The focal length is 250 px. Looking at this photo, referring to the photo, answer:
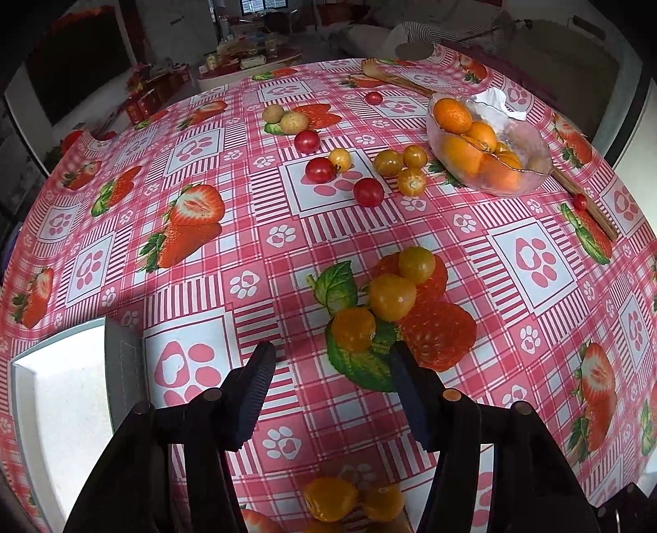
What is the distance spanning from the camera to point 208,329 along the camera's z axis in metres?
0.135

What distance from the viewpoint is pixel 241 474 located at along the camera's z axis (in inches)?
3.79

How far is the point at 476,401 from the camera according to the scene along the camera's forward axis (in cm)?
10.9

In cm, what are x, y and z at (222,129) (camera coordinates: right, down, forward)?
(-13.2, -18.3, 24.8)

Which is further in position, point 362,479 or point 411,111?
point 411,111

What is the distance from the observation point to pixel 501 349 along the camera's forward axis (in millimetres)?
120

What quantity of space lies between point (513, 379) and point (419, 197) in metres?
0.142

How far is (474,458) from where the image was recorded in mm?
45

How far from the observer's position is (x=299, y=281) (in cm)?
14.7

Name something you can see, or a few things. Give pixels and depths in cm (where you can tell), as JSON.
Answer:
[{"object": "clear bowl", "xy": [534, 148]}, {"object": "tablecloth", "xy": [255, 246], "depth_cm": 16.1}]

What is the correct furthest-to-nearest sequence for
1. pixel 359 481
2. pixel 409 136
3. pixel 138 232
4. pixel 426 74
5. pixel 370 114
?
pixel 426 74, pixel 370 114, pixel 409 136, pixel 138 232, pixel 359 481

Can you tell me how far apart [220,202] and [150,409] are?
16.5 cm

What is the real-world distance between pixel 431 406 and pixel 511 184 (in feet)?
0.558

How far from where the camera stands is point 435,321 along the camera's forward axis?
13.2cm

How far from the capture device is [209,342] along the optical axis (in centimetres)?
13.2

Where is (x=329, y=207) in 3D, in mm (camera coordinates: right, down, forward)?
(-1, -51, 173)

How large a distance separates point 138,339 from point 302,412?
0.117m

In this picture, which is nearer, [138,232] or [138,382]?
[138,382]
